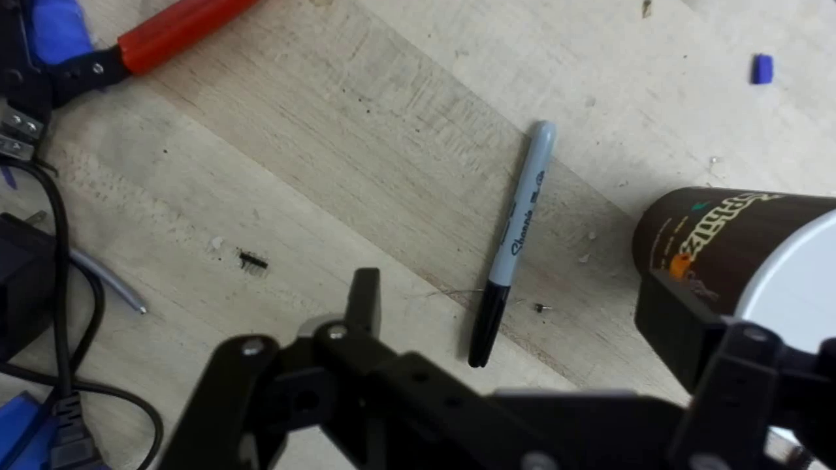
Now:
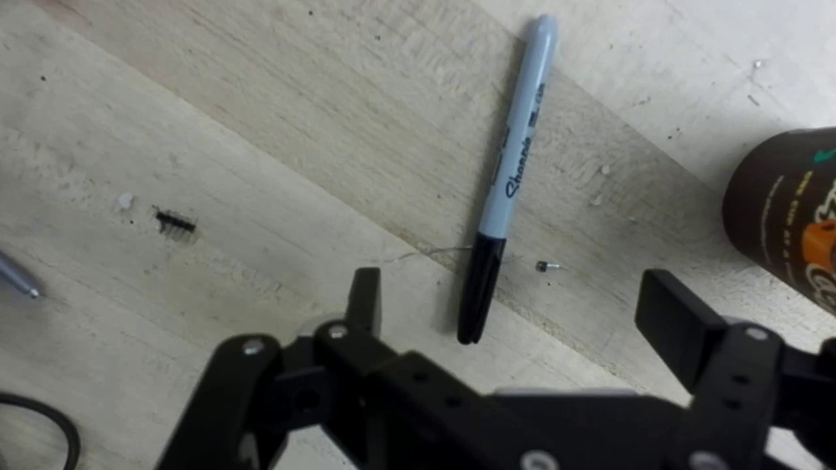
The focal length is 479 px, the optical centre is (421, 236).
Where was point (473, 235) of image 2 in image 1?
[484, 281]
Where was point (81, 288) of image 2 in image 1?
[176, 308]
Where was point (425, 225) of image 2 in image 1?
[446, 272]
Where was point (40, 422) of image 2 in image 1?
[133, 411]
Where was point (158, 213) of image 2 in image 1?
[240, 253]
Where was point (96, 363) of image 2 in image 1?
[182, 367]
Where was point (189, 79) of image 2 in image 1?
[273, 155]
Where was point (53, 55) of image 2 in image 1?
[175, 134]
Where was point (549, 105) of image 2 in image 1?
[548, 184]
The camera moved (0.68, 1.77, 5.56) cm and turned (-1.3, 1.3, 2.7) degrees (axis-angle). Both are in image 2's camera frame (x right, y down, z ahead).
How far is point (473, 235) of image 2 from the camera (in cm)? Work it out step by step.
Match in image 1: (484, 281)
Lens distortion: small
Corrected for the turn = (484, 281) rotated by (1.3, -1.3, -2.7) degrees = (475, 267)
Shift in y = 267 - 235 = 32 px
Pixels from centre = 267 - 236 = 31 px
Depth = (focal length * move down - pixels from centre * move ahead) / shift = (479 * 1.77 - 31 * 5.56) / 32 = (847.83 - 172.36) / 32 = 675.47 / 32 = 21.1 cm
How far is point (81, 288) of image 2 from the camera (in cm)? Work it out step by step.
Match in image 1: (176, 308)
Lens distortion: small
Corrected for the turn = (176, 308) rotated by (1.3, -1.3, -2.7) degrees = (166, 310)
Shift in x = 166 - 81 = 85 px
Pixels from centre = 166 - 421 = -255 px
Depth = (focal length * move right - pixels from centre * move ahead) / shift = (479 * 0.68 - (-255) * 5.56) / 85 = (325.72 - (-1417.8)) / 85 = 1743.52 / 85 = 20.5 cm
